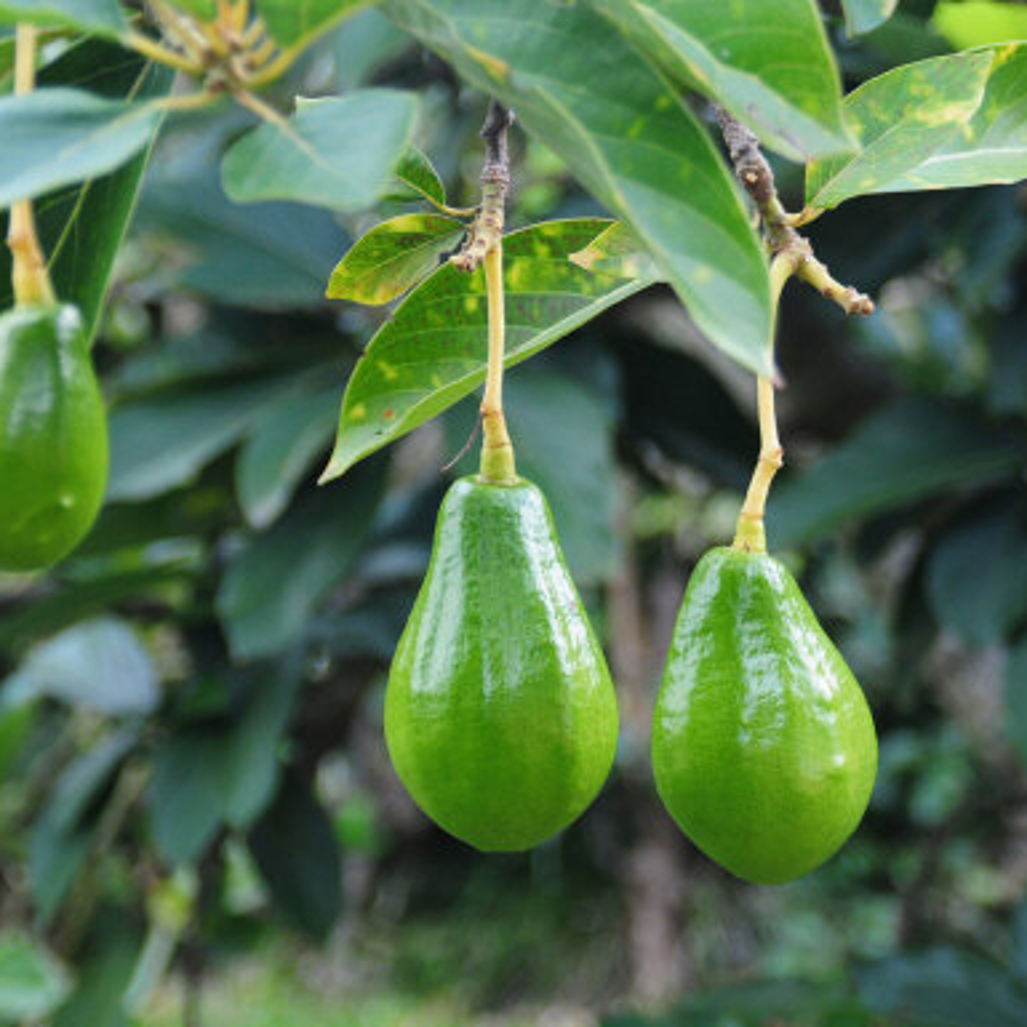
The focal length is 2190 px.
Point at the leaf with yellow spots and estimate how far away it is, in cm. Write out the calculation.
Position in the image: (457, 334)
Opposite edges: (324, 476), (609, 225)
Apparent span = sqrt((609 - 324)**2 + (476 - 225)**2) = 380 px
Real span ~ 12.1 cm
Distance from the camera = focal length * real span / apparent span = 2190 * 12.1 / 380 = 69.7 cm
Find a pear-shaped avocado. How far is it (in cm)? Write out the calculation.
Position in the image: (500, 676)
Opposite edges: (492, 484), (508, 849)
Apparent span = sqrt((508 - 492)**2 + (849 - 484)**2) = 365 px
Real span ~ 10.8 cm
Distance from the camera = focal length * real span / apparent span = 2190 * 10.8 / 365 = 64.8 cm
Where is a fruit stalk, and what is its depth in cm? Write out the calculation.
Position in the image: (494, 289)
Opposite edges: (492, 102), (494, 481)
Apparent span = sqrt((494 - 492)**2 + (481 - 102)**2) = 379 px
Real span ~ 11.5 cm
Distance from the camera = focal length * real span / apparent span = 2190 * 11.5 / 379 = 66.5 cm
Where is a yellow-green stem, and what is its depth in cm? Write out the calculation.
Position in the image: (769, 441)
Opposite edges: (750, 550), (785, 254)
Apparent span = sqrt((785 - 750)**2 + (550 - 254)**2) = 298 px
Real span ~ 9.6 cm
Distance from the camera = focal length * real span / apparent span = 2190 * 9.6 / 298 = 70.6 cm
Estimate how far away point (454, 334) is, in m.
0.700
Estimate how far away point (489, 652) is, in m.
0.651
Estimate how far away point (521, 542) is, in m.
0.679
